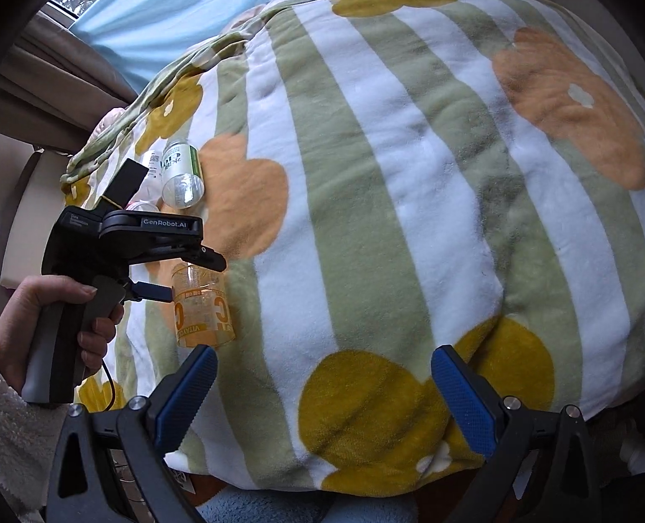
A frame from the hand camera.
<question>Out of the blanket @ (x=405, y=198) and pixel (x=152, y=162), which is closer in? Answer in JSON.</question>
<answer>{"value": "blanket @ (x=405, y=198)"}</answer>
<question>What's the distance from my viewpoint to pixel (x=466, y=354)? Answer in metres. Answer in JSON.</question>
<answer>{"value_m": 0.154}</answer>
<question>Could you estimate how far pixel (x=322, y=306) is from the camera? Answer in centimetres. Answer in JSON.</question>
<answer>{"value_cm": 20.8}</answer>
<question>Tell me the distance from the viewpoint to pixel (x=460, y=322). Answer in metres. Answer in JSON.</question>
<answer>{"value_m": 0.162}</answer>
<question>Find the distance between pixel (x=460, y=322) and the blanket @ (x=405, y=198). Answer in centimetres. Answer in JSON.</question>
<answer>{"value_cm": 11.1}</answer>
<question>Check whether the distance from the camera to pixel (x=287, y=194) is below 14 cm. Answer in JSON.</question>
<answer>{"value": false}</answer>
